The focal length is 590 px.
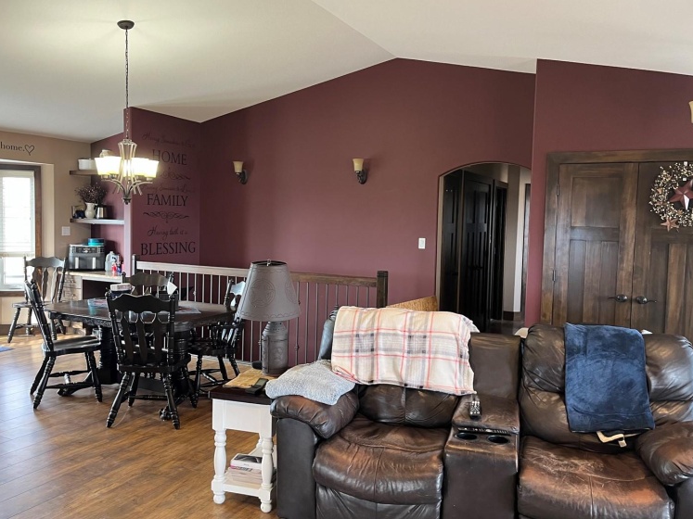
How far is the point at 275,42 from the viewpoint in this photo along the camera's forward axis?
5.10m

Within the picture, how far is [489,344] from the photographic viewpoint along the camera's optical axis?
323 cm

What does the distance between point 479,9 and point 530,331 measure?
2.11 metres

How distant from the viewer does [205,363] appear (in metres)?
6.08

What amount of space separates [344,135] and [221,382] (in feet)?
9.73

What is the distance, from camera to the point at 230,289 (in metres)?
5.16

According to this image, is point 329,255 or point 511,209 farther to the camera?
point 511,209

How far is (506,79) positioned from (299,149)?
240cm

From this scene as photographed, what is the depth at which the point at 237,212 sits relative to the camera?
7224mm

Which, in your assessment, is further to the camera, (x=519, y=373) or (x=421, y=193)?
(x=421, y=193)

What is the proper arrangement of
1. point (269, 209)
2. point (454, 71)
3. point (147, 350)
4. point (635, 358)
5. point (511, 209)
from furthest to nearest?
point (511, 209), point (269, 209), point (454, 71), point (147, 350), point (635, 358)

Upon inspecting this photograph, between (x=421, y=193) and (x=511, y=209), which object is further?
(x=511, y=209)

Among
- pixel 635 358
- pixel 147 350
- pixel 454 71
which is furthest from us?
pixel 454 71

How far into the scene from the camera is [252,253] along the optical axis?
283 inches

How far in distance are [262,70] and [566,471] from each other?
4.62 metres

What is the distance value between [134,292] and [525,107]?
4.33 meters

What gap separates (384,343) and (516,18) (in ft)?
7.56

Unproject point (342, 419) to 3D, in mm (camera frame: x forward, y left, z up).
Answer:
(2988, 18, -804)

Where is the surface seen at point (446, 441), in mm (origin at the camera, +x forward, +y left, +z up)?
(2750, -464, -843)

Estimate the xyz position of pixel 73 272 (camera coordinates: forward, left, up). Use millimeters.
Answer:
(7208, 3298, -151)

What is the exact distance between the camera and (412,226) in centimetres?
623

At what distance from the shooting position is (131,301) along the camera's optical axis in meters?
4.08

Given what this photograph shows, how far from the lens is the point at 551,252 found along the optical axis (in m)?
4.83
